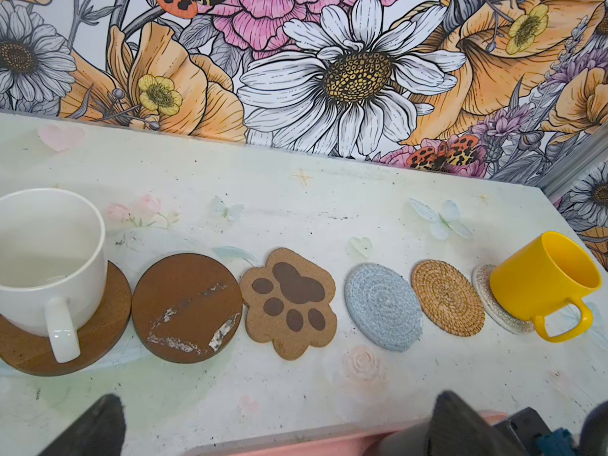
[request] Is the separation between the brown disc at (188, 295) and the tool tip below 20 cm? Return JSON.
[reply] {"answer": false}
